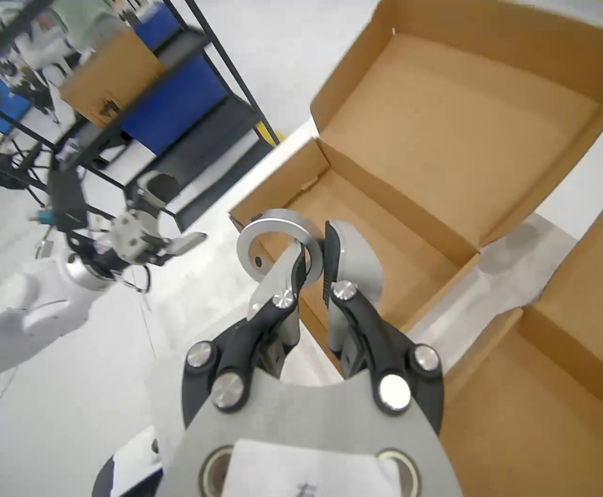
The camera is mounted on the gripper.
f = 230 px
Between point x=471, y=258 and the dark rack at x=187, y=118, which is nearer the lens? point x=471, y=258
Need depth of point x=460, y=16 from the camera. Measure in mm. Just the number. 263
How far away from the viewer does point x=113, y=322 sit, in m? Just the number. 1.41
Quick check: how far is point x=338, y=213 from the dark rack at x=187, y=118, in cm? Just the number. 136
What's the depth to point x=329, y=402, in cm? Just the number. 6
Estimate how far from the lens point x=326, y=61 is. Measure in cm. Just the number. 177
